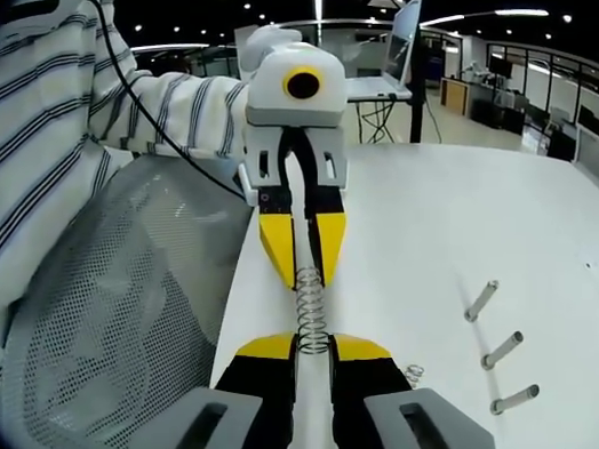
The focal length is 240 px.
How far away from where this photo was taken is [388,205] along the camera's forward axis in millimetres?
372

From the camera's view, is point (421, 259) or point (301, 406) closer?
point (301, 406)

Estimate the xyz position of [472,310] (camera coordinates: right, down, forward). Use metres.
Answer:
(0.177, 0.088, 0.191)

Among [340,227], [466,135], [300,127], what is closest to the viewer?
[340,227]

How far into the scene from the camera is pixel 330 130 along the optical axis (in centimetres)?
19.4

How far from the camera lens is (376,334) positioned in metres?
0.210

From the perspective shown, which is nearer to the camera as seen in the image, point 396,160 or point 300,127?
point 300,127

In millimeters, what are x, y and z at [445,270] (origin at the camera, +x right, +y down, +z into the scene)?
(178, 56, 254)

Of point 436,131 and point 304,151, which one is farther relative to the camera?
point 436,131

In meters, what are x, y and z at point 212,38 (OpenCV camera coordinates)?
(-2.123, -4.419, 4.206)

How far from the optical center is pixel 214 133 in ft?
0.892

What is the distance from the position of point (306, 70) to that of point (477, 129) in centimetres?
427.2

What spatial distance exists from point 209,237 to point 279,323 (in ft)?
0.534

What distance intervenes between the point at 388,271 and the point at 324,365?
0.437 ft

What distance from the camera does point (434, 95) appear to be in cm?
437.9

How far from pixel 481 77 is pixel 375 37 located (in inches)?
103.79

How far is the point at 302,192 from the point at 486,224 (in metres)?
0.324

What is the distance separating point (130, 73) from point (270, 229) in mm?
340

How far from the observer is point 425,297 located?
0.231 meters

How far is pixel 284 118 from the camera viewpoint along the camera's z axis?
177 millimetres

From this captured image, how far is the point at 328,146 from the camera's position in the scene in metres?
0.188

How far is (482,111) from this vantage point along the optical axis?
316.0 cm

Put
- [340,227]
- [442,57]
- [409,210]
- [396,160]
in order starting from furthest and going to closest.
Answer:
[442,57] → [396,160] → [409,210] → [340,227]
